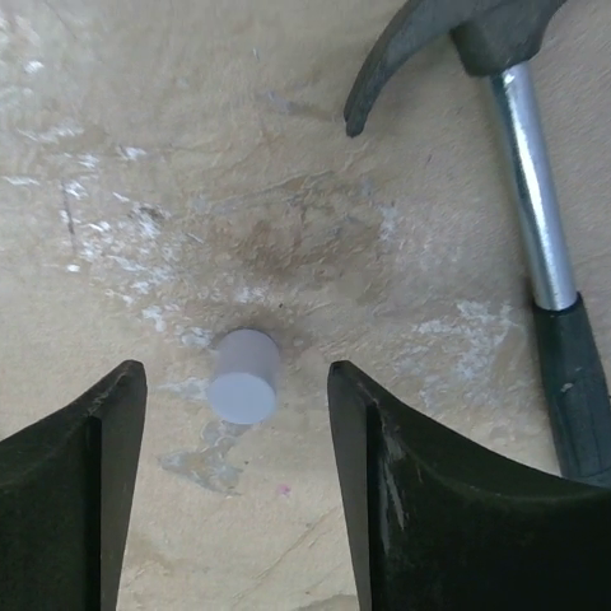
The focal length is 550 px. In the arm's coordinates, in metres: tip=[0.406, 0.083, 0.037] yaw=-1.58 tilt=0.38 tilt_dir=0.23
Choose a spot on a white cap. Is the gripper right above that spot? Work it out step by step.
White cap: at (242, 393)
Going straight down, the gripper lands at: (239, 393)
Gap right in the image ≈ 0.001 m
Gap up in the image ≈ 0.000 m
Image right, in the arm's axes = (cos(yaw), sin(yaw)) = (cos(-1.58), sin(-1.58)) = (-0.009, -1.000)
Image up, in the arm's axes = (-sin(yaw), cos(yaw)) = (1.000, -0.009)
Move = gap right × image right + gap up × image up = 0.001 × (-0.009, -1.000) + 0.000 × (1.000, -0.009) = (0.000, -0.001) m
Target = tip + move = (0.406, 0.083) + (0.000, -0.001) = (0.406, 0.082) m
Distance to move = √(0.000² + (-0.001)²) = 0.001 m
Lined up (within 0.02 m)? 0.001 < 0.02, so yes
